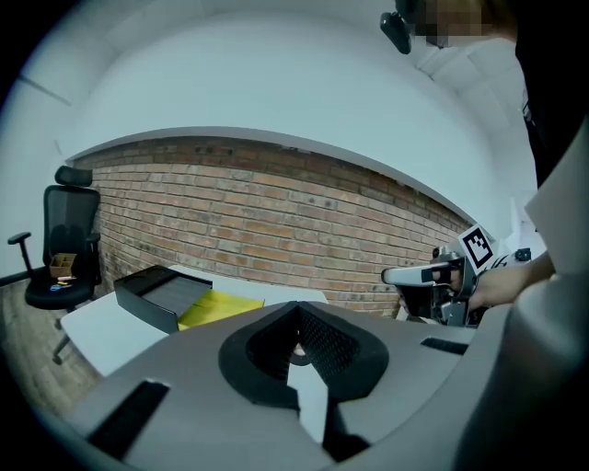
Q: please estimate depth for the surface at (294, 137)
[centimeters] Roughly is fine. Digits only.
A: 50
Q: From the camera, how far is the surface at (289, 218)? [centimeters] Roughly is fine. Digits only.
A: 65
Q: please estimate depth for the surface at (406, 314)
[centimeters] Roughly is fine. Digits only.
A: 70
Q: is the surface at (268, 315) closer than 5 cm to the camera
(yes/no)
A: No.
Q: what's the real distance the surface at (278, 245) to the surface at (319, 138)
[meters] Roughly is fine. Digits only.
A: 0.50
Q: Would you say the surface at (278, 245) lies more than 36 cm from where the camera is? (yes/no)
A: Yes.
